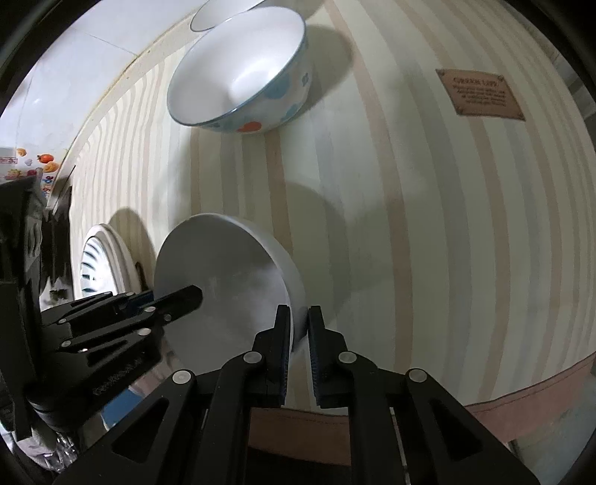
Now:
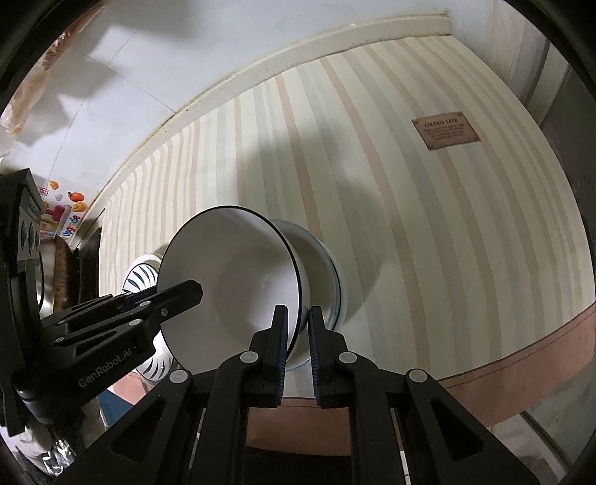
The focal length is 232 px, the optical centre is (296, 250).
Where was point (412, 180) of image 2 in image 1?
[430, 152]
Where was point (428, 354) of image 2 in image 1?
hidden
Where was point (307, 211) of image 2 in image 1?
[274, 178]
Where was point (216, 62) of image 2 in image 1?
out of view
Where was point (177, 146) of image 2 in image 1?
[139, 93]
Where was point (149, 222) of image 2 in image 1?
[109, 183]
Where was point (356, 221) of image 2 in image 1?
[342, 200]
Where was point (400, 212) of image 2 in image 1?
[407, 196]
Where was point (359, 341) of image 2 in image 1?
hidden
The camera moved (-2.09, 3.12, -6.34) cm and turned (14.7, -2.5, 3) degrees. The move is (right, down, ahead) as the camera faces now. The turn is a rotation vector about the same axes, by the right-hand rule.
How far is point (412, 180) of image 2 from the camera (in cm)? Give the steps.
Match in image 1: (430, 152)
Lens distortion: too large to triangulate
Depth by eye ≈ 19.3 cm
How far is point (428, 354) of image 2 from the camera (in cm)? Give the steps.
Match in image 1: hidden, so can't triangulate
Depth by eye ≈ 16.4 cm
